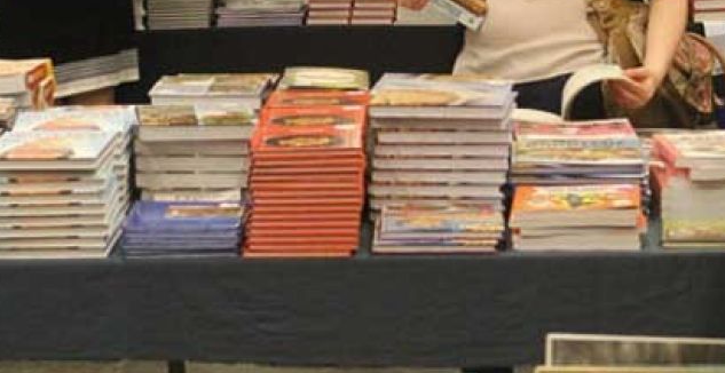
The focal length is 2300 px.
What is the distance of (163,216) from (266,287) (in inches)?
8.2

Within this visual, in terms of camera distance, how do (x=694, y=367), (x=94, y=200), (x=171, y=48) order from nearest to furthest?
(x=694, y=367)
(x=94, y=200)
(x=171, y=48)

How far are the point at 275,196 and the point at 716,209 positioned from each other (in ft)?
2.39

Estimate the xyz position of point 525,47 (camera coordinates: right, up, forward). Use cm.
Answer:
(30, 26, 426)

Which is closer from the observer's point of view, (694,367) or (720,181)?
(694,367)

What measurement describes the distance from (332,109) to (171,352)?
1.68 ft

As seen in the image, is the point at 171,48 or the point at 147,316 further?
the point at 171,48

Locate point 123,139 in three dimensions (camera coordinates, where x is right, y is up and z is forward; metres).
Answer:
(-0.40, 0.08, 3.87)

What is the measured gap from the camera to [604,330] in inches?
146

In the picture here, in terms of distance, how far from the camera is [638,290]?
3701mm

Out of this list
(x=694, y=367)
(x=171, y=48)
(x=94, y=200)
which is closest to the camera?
(x=694, y=367)

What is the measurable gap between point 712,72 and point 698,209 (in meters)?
0.68

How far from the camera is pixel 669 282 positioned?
3.70 metres

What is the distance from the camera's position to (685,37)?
4.39 meters

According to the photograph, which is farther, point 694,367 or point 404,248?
point 404,248

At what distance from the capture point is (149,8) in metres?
6.24

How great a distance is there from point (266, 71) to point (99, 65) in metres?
0.81

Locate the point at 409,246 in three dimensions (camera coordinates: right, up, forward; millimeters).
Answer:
(76, -97, 3710)

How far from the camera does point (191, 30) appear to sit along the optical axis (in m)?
6.21

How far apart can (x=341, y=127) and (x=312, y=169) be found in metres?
0.13

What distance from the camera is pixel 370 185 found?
379cm

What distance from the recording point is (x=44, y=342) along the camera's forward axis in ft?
12.3

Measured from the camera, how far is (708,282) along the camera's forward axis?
3.70 meters
